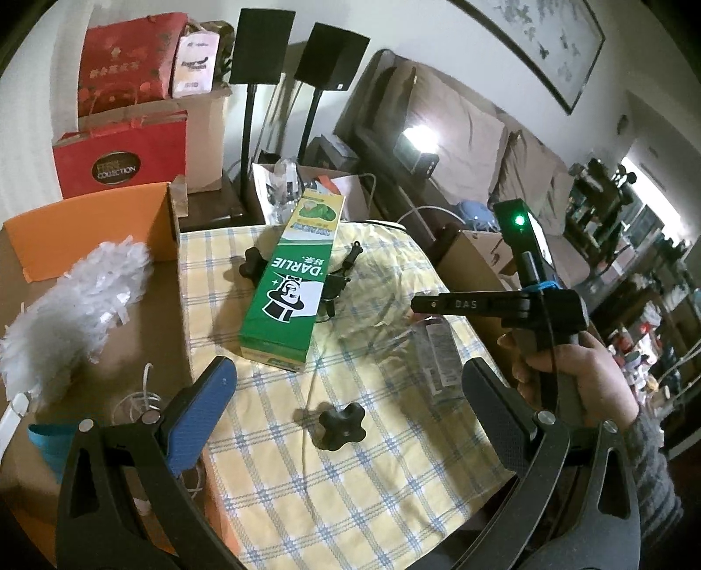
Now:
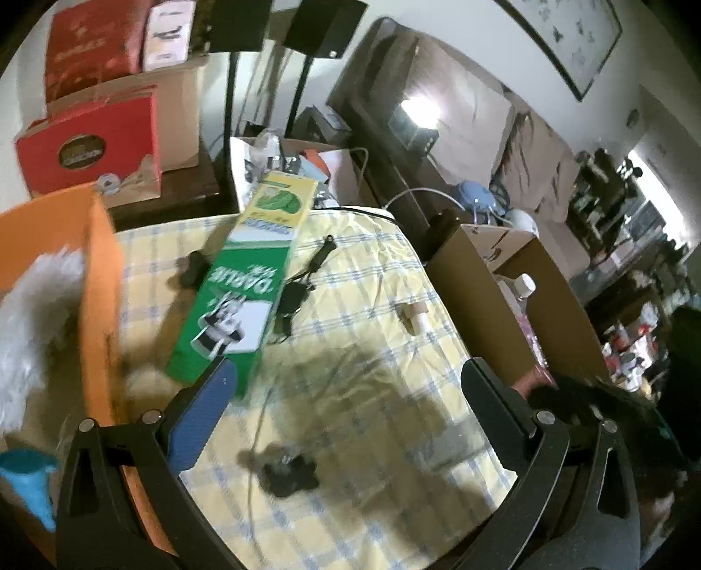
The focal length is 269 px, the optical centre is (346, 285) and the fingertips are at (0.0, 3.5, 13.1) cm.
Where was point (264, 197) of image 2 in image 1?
[305, 208]
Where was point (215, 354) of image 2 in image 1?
[283, 318]
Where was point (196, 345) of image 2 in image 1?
[267, 312]
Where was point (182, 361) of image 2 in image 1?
[254, 326]
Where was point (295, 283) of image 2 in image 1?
[334, 277]
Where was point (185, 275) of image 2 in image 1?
[244, 266]
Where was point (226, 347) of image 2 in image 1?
[291, 313]
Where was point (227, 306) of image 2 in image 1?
[289, 284]
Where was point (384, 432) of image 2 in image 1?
[414, 395]
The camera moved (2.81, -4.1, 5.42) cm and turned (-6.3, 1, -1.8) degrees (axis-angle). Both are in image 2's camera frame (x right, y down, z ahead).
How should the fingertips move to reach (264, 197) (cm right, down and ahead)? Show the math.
Match in image 1: (305, 208)
Lens distortion: too large to triangulate
Estimated depth ≈ 23.5 cm
Right of the camera ≈ -7.7 cm
Down from the camera ≈ -8.3 cm
From the fingertips = (right, down, depth) − fingertips = (-7.7, -8.3, 23.5) − (0.0, 3.5, 13.1) = (-7.7, -11.8, 10.4) cm
Between the fingers? no
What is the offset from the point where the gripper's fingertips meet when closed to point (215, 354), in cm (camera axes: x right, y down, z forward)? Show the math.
Match in image 1: (283, 318)
Lens distortion: too large to triangulate
Estimated depth ≈ 14.8 cm
Right of the camera ≈ -8.1 cm
Down from the camera ≈ 4.3 cm
From the fingertips = (right, down, depth) − fingertips = (-8.1, 4.3, 14.8) − (0.0, 3.5, 13.1) = (-8.1, 0.8, 1.7) cm
Between the fingers? no
